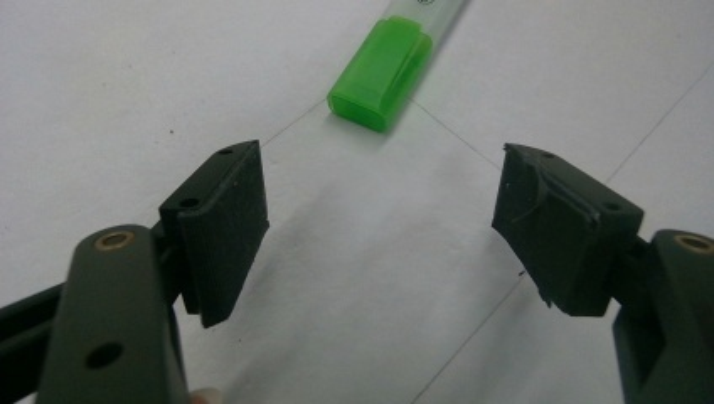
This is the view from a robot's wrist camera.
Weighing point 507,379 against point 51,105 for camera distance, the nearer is point 507,379.
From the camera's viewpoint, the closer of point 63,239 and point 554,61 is point 63,239.
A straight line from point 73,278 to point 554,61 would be 6.5 inches long.
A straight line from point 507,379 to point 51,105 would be 7.5 inches long.
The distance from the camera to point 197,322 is 4.3 inches.
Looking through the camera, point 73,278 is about 2.4 inches away.
